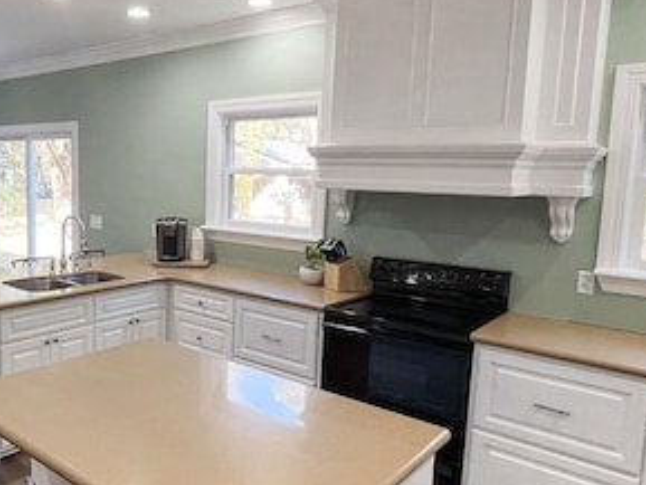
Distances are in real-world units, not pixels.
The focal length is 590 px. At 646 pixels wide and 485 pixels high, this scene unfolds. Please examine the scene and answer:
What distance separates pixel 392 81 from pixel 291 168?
45.8 inches

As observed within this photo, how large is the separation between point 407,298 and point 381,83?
1161 millimetres

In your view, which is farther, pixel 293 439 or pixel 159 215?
pixel 159 215

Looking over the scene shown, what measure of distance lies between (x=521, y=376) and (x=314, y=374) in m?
1.00

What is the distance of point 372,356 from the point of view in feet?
9.71

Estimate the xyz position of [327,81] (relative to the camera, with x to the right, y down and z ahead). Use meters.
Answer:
(-0.02, -0.89, 3.37)

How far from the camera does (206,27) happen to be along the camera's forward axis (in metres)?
4.12

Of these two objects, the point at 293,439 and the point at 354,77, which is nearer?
the point at 293,439

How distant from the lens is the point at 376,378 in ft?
9.69

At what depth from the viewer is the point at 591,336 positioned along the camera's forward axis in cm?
295

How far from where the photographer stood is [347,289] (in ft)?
11.6

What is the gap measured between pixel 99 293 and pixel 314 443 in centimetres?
212

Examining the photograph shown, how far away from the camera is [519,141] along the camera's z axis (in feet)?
9.21

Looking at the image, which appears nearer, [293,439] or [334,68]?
[293,439]

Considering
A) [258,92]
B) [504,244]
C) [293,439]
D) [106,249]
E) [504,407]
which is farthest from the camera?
[106,249]

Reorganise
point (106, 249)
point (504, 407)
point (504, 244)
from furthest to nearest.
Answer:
point (106, 249)
point (504, 244)
point (504, 407)

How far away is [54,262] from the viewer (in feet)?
11.9

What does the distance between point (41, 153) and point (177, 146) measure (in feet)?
6.42

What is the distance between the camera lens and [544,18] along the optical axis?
112 inches

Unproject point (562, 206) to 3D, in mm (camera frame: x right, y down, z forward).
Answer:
(1028, -167, 3070)

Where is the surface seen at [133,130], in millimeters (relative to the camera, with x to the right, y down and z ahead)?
(-1574, -919, 4608)

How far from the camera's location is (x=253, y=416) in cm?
167

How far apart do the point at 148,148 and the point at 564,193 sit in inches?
116
